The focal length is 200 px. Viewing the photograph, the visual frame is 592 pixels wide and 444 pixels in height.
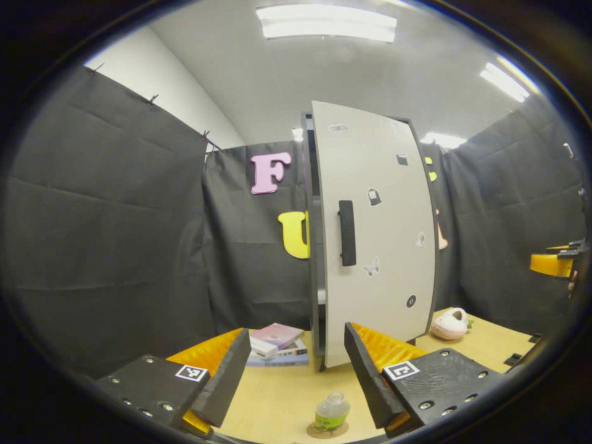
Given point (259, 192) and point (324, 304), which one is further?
point (259, 192)

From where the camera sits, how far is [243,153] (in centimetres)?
142.9

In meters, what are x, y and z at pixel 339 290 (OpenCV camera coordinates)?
(0.096, 0.170, 0.400)

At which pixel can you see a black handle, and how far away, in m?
(347, 232), 0.410 m

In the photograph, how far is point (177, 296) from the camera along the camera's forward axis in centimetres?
83.3

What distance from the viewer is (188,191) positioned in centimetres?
109.5

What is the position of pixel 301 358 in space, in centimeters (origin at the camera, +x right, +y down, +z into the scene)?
(2.5, 58.3, 57.4)

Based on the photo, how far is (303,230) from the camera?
1148mm

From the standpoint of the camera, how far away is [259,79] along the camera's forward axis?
1.852 metres

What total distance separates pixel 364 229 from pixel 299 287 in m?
0.748

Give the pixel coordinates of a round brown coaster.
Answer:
(312, 429)

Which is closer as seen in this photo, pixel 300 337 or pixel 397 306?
pixel 397 306

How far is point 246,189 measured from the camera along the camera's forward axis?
4.328 ft

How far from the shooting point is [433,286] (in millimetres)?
470

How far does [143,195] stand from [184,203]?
324 millimetres

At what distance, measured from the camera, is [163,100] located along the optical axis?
115.3 cm

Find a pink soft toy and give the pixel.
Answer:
(450,324)

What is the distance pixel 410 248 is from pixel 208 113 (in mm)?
2726

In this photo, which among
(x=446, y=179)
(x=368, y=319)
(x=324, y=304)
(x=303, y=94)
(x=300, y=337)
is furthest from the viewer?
(x=303, y=94)

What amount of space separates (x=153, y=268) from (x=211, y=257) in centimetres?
42.7
